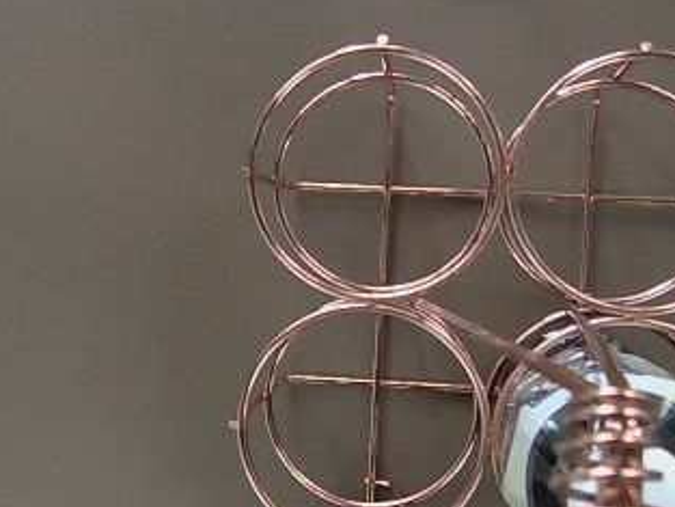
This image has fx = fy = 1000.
Work out how far the point at (354, 24) is from the camera's viewpoint. In cm, please. Use a full sentence. -> Seen from the camera, the point at (354, 24) lies at a depth of 45.8 cm.
For this image, determine the depth of the point at (428, 139). In cm, please. Use a full sentence. -> The camera is separated from the point at (428, 139) by 45.5 cm.
distance from the point at (397, 195) to the point at (645, 85)? In cm, please. Use a full sentence. -> The point at (645, 85) lies at a distance from the point at (397, 195) of about 11.7 cm.
the depth at the point at (643, 430)? In cm, please. Use a full sentence. -> Relative to the camera, the point at (643, 430) sits at a depth of 26.7 cm.
Kindly provide the distance between the point at (354, 24) and the point at (318, 177). In cm, please. Use a full sentence. -> The 3D distance between the point at (354, 24) and the point at (318, 177) comes to 7.0 cm.
